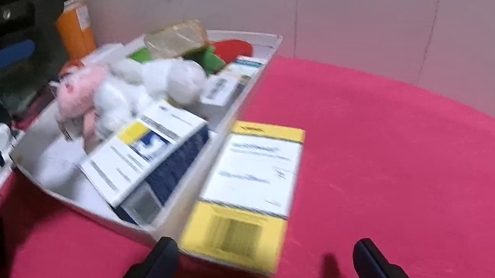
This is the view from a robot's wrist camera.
[request] What gripper opening do I need for the yellow-and-white Glucophage tablet box at <237, 223>?
[reply] 5.6cm
[request] Can you tell how far the yellow-and-white Glucophage tablet box at <237, 223> is from the camera?
[reply] 13.4cm
